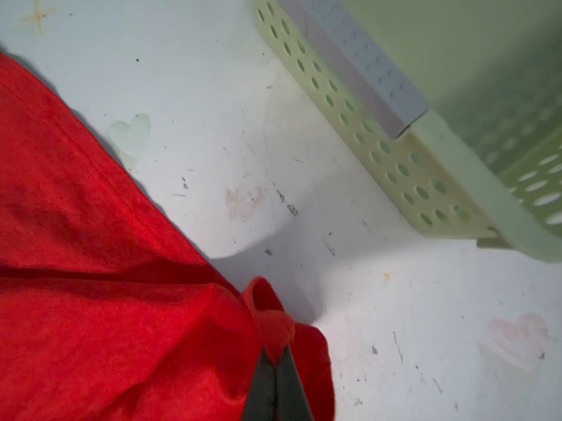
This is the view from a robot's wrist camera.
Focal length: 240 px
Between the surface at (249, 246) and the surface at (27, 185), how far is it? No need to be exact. 6 inches
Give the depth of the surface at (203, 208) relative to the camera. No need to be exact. 7 inches
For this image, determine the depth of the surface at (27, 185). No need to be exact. 6 inches
